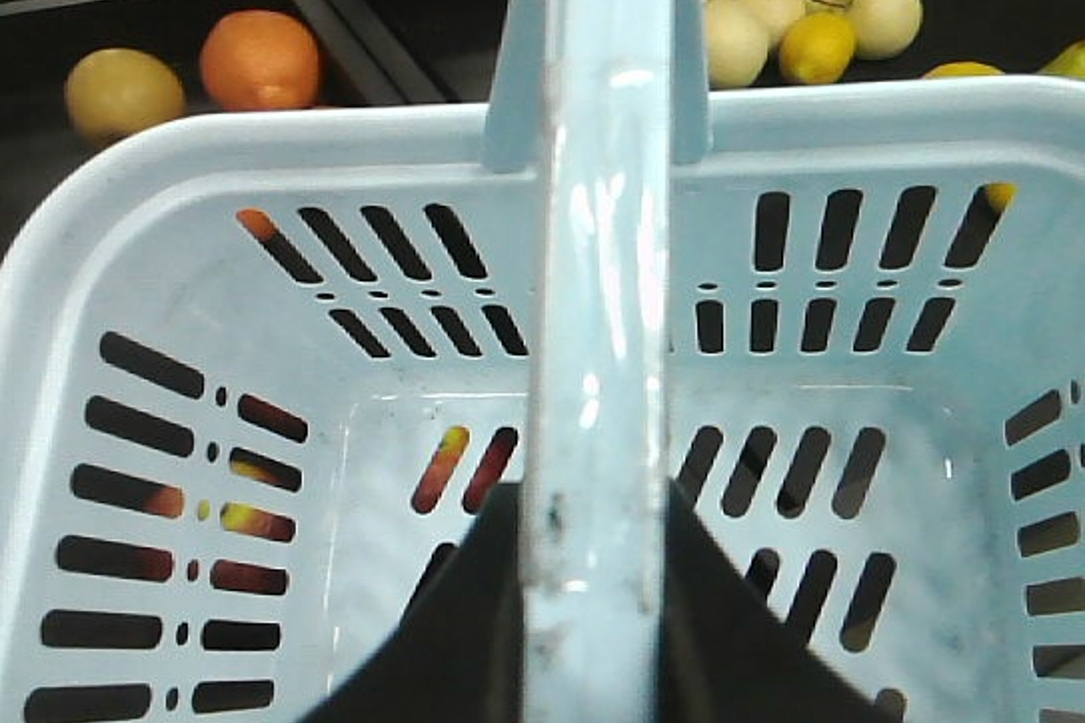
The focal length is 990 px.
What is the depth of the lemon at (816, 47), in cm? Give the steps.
Actual span ≈ 6.6 cm
Edges: (780, 47), (854, 47)
Apparent span = 854 − 780 = 74 px
Distance from the camera = focal length × actual span ÷ apparent span = 990 × 6.6 ÷ 74 = 88.3 cm
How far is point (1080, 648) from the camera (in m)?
0.26
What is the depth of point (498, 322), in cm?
31.2
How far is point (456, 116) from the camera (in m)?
0.22
